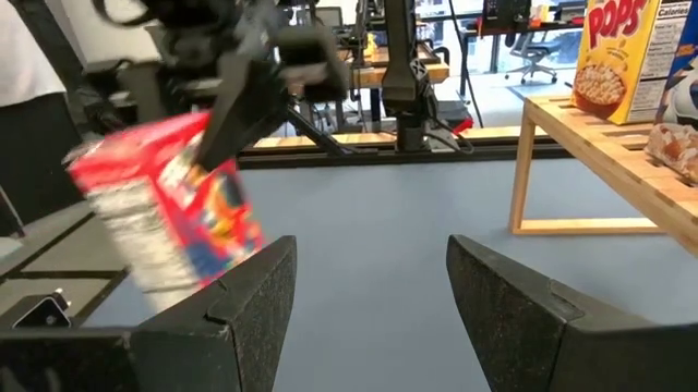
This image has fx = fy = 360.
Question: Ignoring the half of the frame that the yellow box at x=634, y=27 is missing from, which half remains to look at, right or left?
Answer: right

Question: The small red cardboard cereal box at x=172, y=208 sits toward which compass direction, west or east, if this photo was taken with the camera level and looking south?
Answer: east

